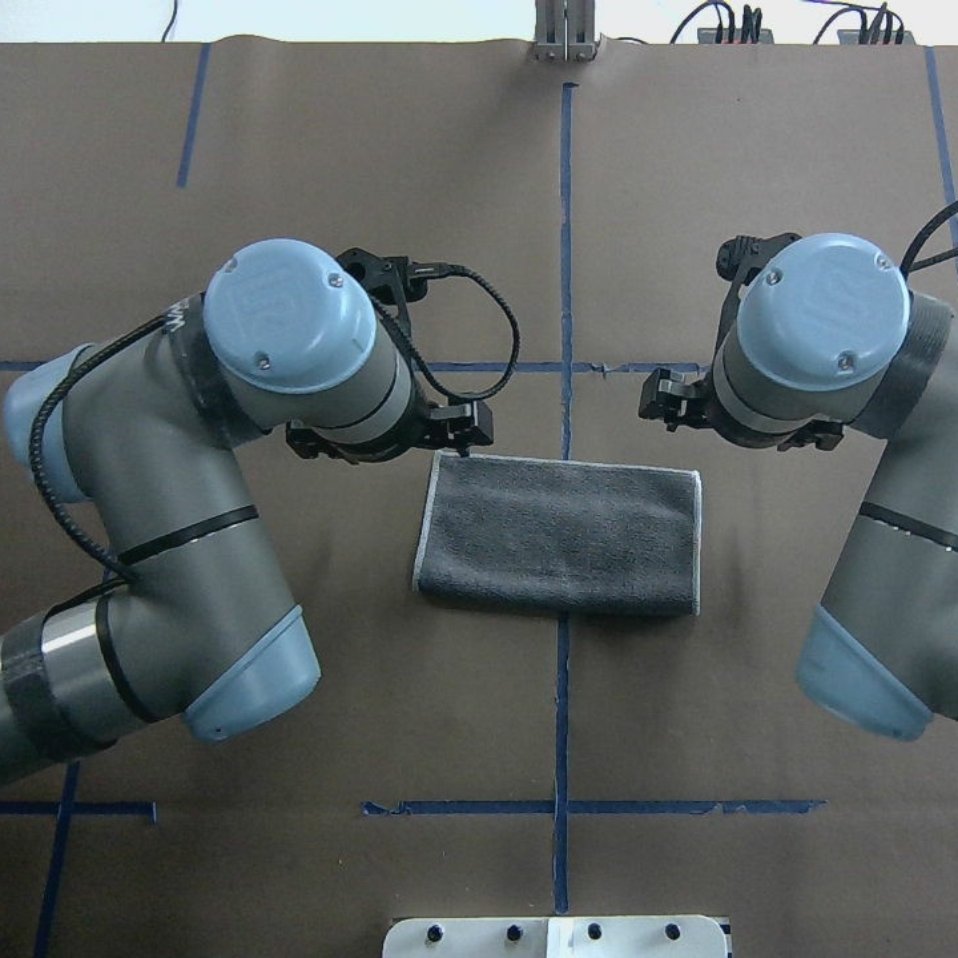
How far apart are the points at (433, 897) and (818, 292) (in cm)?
55.6
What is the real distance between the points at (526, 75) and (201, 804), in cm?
79.6
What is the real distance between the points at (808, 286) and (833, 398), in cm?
6.6
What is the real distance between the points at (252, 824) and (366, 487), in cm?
29.7
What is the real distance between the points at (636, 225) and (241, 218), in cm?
40.4
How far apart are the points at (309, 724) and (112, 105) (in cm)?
70.5
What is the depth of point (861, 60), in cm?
103.4
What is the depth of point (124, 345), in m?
0.48
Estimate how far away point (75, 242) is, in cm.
93.9
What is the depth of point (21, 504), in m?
0.84
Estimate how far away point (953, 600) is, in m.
0.47
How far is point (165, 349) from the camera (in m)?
0.48
